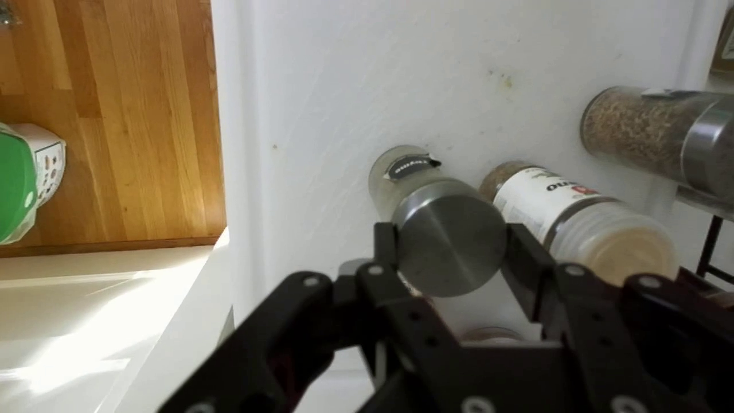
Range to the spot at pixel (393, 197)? Estimated at 18.9 cm.
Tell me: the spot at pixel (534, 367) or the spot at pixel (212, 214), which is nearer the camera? The nearer one is the spot at pixel (534, 367).
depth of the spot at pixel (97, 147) It's roughly 113.8 cm from the lens.
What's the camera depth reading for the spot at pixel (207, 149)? Roughly 116.5 cm from the viewpoint.
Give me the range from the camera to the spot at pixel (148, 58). About 107.5 cm.
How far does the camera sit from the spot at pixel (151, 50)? 106.9 cm from the camera.
